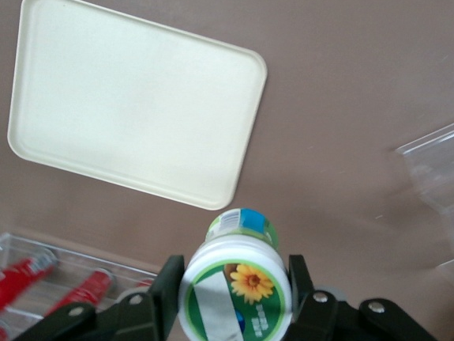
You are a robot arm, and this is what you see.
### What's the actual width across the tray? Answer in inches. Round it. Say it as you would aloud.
Eleven inches

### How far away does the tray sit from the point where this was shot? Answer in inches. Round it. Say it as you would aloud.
Nineteen inches

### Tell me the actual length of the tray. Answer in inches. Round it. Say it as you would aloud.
Fifteen inches

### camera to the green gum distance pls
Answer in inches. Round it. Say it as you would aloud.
Five inches

